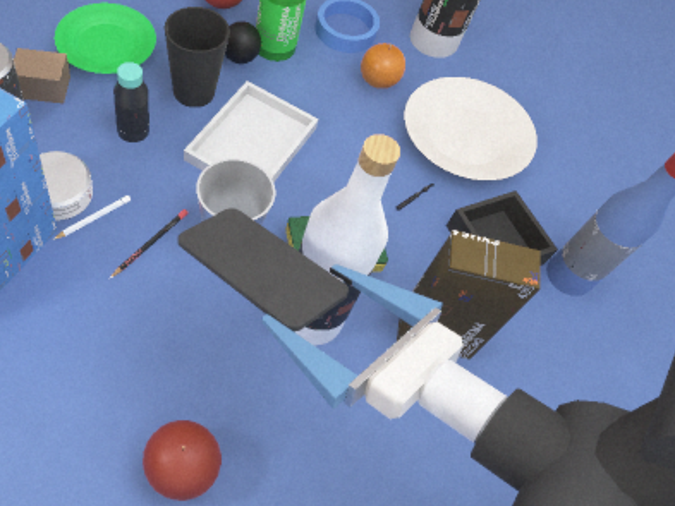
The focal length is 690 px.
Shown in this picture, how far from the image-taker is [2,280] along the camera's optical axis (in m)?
0.733

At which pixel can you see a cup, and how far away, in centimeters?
[236, 189], 83.1 centimeters

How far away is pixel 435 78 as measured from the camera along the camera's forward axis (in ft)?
3.511

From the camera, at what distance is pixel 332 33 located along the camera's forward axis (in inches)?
40.96

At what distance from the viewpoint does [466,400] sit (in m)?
0.486

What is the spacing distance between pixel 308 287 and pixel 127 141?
0.445 meters

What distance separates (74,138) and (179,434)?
0.446 meters

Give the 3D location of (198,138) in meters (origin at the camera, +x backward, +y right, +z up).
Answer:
(-0.892, -0.185, 0.150)

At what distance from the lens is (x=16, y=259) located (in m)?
0.739

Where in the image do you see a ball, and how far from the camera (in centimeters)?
[243, 43], 95.9 centimeters

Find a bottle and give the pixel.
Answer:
(131, 103)

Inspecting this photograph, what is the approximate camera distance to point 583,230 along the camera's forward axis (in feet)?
2.800

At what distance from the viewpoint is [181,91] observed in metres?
0.918

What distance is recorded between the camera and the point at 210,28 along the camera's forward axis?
907mm

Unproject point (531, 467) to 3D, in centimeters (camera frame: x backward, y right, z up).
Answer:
(-45.6, 12.0, -13.7)
